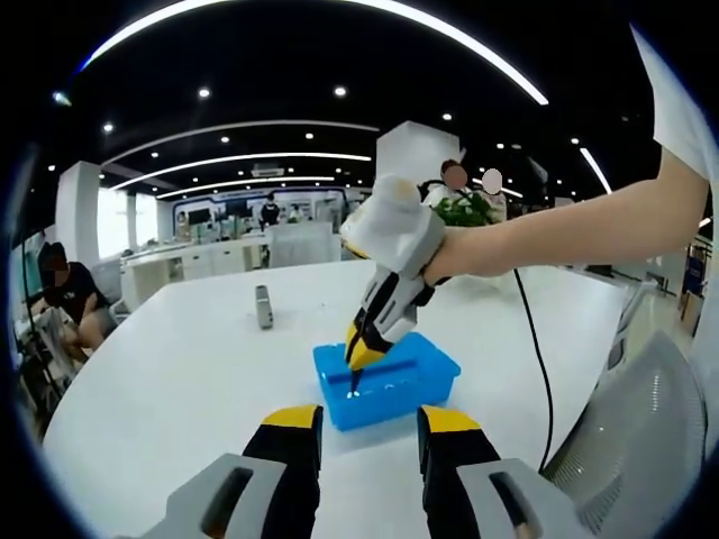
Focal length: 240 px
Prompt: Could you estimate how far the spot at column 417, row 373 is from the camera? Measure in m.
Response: That's 0.348 m.

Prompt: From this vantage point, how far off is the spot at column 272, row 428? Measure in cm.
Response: It's 7.6 cm away.

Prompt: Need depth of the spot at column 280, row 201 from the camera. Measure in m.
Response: That's 4.482 m.

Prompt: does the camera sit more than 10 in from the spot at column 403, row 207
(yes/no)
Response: no

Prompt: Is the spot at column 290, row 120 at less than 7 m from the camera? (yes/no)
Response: yes

